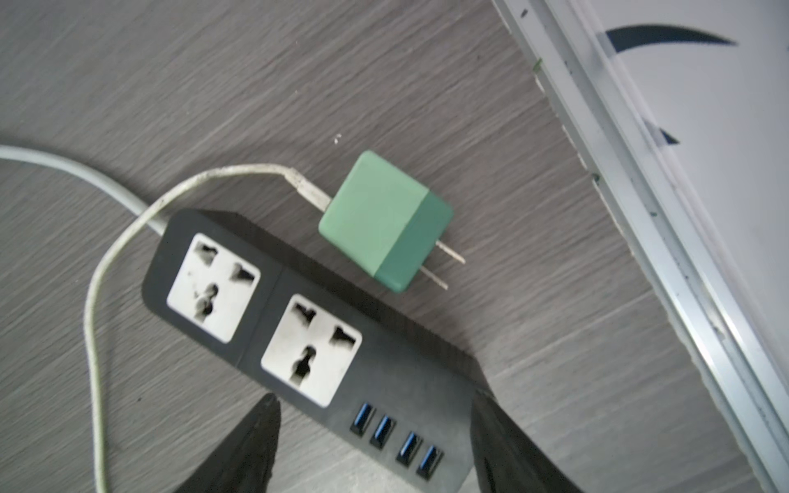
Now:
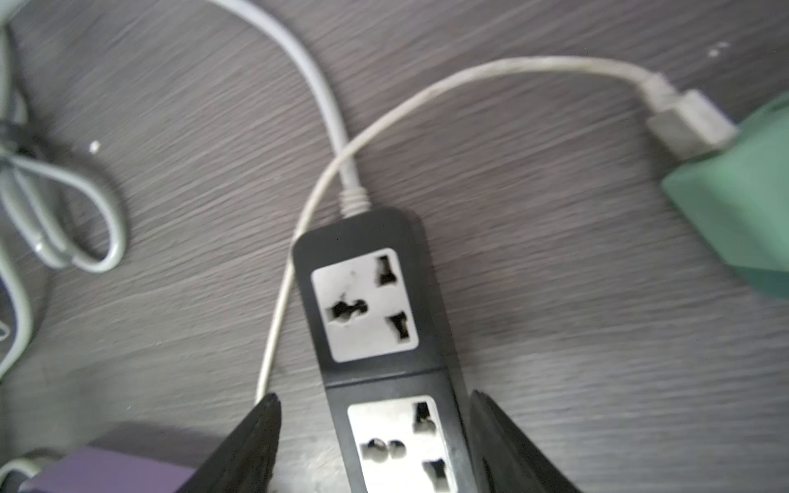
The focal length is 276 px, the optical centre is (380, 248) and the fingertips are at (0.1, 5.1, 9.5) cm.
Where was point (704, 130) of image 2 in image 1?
[314, 202]
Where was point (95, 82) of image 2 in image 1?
out of view
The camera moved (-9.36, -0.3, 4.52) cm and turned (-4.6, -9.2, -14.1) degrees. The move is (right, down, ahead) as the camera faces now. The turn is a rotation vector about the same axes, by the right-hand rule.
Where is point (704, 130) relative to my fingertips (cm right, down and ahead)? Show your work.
Match in image 1: (314, 202)
Lens distortion: small
Without the rotation = (314, 202) rotated by (4.6, 9.2, 14.1) degrees = (374, 171)
Shift in x = 374 - 704 = -330 px
Pixels from centre = 374 - 380 = -6 px
Depth = (focal length * move right - pixels from centre * move ahead) / shift = (276 * (-9.36) - (-6) * 4.52) / (-330) = (-2583.36 - (-27.12)) / (-330) = -2556.24 / (-330) = 7.7 cm
Right of the camera: about 9.1 cm
Down from the camera: about -3.1 cm
Offset = (right, down, depth) - fingertips = (9.1, -3.1, 7.7) - (0.1, 5.1, 9.5) = (9.0, -8.2, -1.8) cm
Would the fingertips close on that exact spot? no
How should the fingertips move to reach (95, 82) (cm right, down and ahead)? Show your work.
Match in image 1: out of view, so can't triangulate
Depth: about 17.2 cm
Right of the camera: about -17.7 cm
Down from the camera: about -9.7 cm
Offset = (right, down, depth) - fingertips = (-17.7, -9.7, 17.2) - (0.1, 5.1, 9.5) = (-17.8, -14.8, 7.7) cm
Would the fingertips close on that exact spot? no
